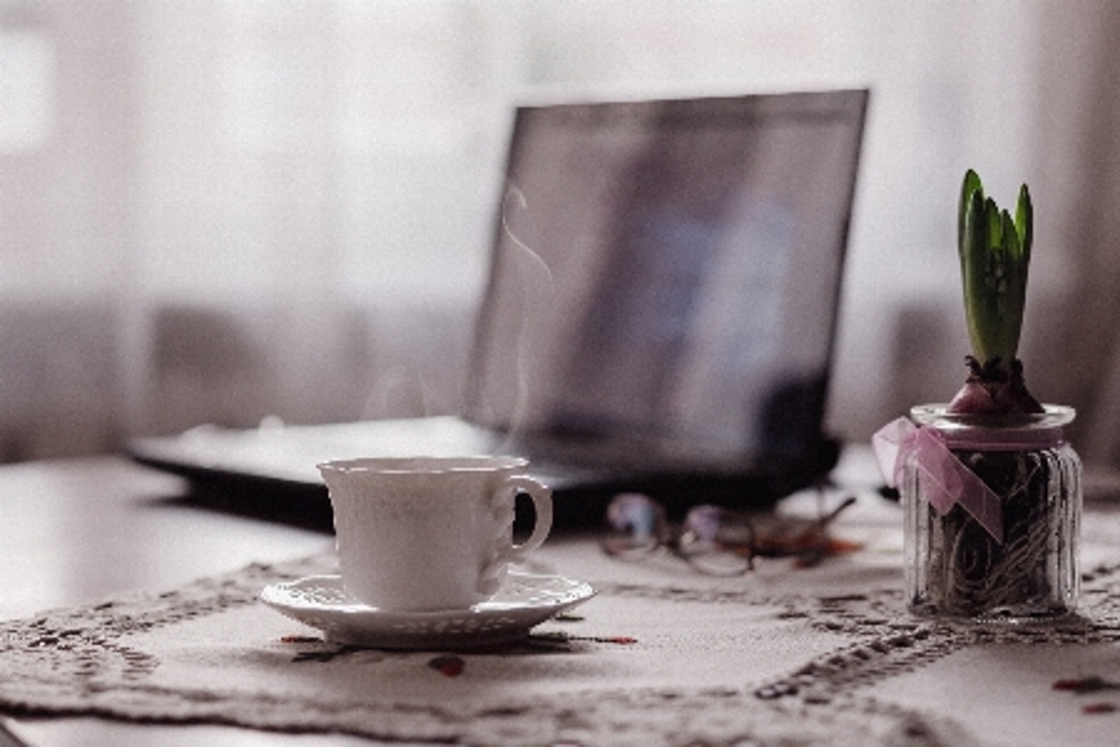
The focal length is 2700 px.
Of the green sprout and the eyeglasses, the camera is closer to the green sprout.
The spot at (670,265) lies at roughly 1.7 m from the camera.
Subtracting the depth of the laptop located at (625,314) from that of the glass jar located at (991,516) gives -0.5 m.
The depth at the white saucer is 1.1 m.
